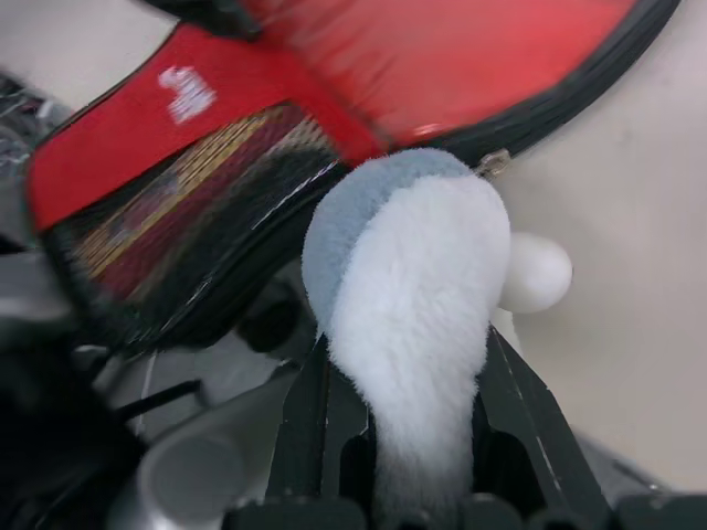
Would the spot at pixel [444, 298] be farther from the viewpoint than the spot at pixel [144, 245]? -> No.
need distance the spot at pixel [477, 384] to the spot at pixel [402, 271] -> Approx. 2.0 centimeters.
Is the spot at pixel [402, 271] in excess of 3 centimeters from the lens? -> Yes.
Tell me the distance from the viewpoint to the spot at pixel [477, 384]. -> Approx. 6.4 centimeters.
How much is the distance from the spot at pixel [444, 298] to the spot at pixel [130, 207]? -> Approx. 14.4 centimeters.
Estimate the camera's range to the spot at pixel [137, 102]. -> Approx. 18.1 centimeters.
Depth reading at the spot at pixel [169, 95]? -> Approx. 17.6 centimeters.
